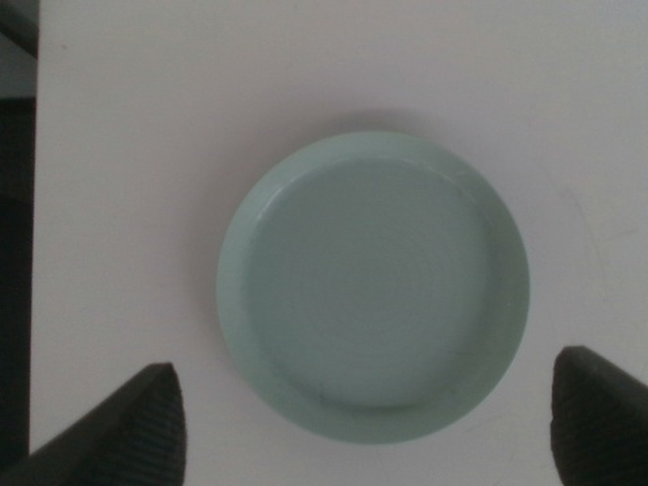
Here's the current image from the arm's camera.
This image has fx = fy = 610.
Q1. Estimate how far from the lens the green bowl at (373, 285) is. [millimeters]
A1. 375

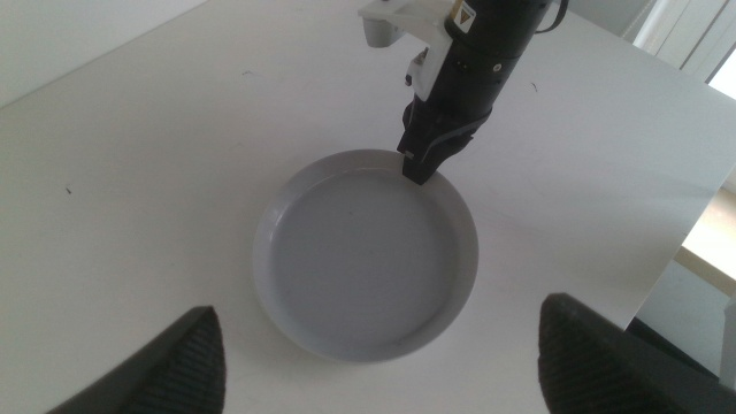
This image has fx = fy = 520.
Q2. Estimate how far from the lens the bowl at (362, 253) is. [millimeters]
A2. 472

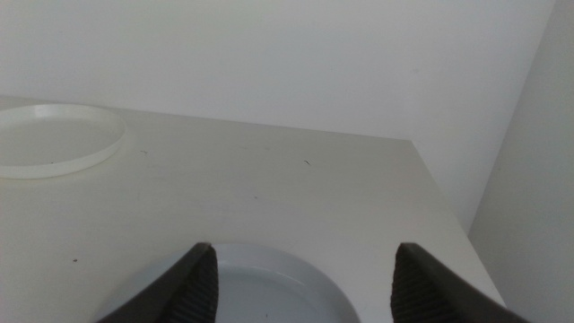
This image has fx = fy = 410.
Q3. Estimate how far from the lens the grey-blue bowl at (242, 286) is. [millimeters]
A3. 329

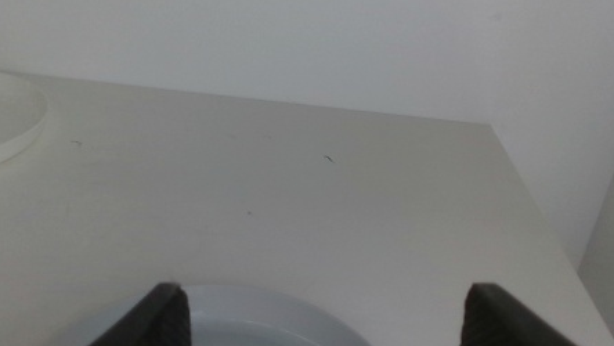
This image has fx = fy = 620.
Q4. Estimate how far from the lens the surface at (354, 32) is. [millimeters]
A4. 613

